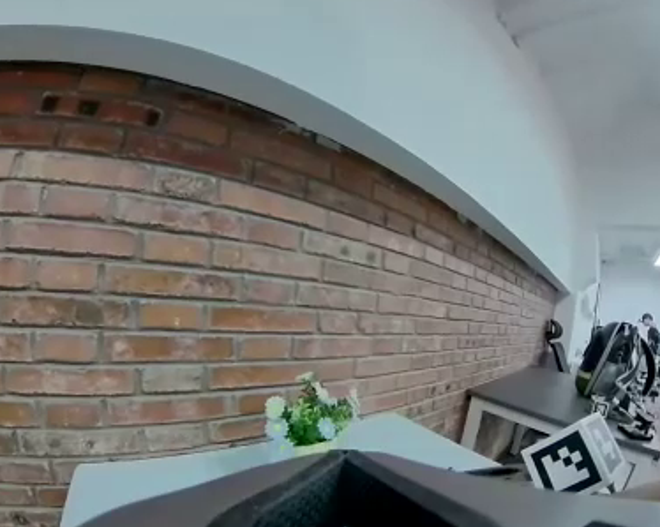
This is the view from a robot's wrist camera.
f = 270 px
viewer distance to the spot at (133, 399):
36.2cm
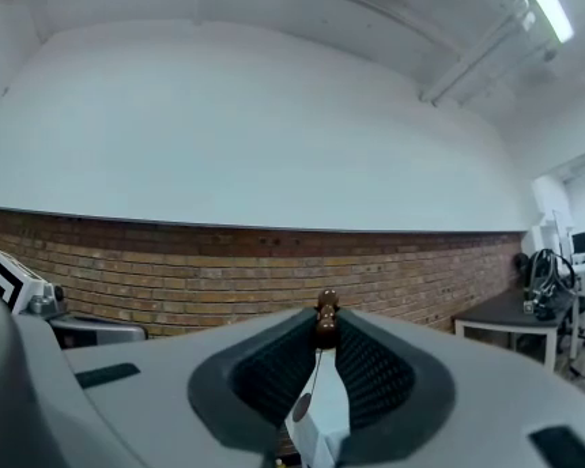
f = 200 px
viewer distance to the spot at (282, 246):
113.4cm
